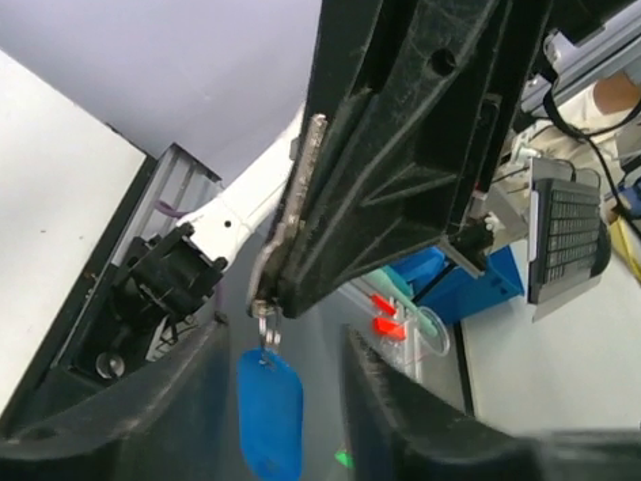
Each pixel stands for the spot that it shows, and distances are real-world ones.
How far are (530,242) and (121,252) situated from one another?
47.9cm

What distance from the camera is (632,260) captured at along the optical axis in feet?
7.973

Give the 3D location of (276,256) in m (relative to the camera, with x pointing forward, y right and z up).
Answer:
(0.141, -0.012, -0.004)

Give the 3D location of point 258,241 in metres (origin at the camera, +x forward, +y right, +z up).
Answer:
(0.796, -0.093, -0.002)

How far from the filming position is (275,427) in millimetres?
145

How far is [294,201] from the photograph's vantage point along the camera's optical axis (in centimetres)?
14.6

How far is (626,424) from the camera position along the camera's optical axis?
206.0 cm

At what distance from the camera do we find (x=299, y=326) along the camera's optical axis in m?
0.801

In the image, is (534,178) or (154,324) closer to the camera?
(154,324)

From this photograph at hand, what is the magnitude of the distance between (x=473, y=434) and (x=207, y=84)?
725mm

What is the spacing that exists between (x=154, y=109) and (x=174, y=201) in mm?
137

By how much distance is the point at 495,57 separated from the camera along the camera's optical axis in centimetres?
16.9

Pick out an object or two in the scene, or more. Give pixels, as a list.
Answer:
- small ring (269, 330)
- hanging blue tag (270, 416)

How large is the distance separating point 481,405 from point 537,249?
2214 mm

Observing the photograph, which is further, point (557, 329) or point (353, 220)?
point (557, 329)

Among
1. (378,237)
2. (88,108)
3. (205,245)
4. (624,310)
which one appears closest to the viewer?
(378,237)

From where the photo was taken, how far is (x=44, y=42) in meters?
0.705

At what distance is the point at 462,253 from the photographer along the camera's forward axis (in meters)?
1.468
